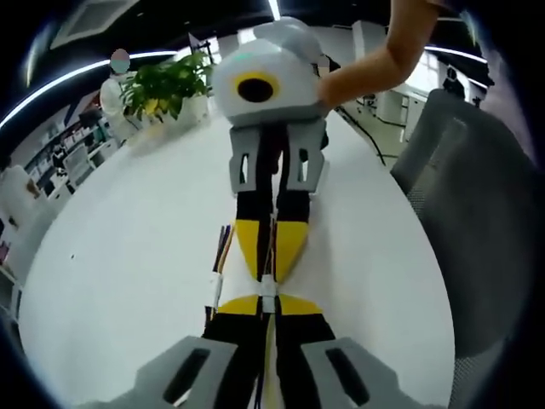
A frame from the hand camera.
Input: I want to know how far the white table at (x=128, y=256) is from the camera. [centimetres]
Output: 18.7 cm
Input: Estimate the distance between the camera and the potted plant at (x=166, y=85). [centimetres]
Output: 41.3 cm
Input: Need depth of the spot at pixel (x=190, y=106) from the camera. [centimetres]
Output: 50.8 cm
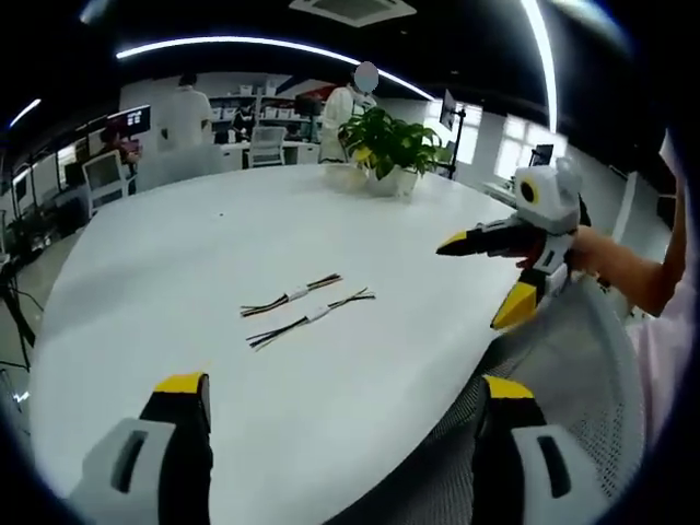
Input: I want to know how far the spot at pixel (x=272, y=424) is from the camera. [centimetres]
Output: 16.7 cm
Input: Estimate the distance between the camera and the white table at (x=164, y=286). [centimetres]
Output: 27.9 cm
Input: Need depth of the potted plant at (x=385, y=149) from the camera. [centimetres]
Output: 69.9 cm
